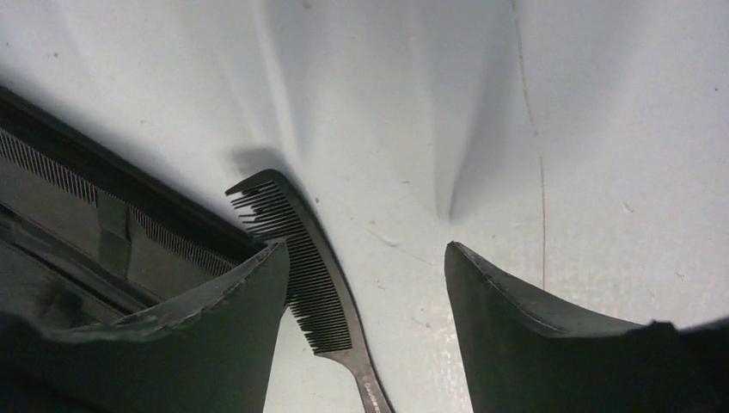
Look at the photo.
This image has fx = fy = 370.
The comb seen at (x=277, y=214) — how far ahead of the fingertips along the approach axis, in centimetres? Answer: 2.9 centimetres.
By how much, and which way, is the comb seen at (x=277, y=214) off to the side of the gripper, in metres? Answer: 0.043 metres left, more or less.
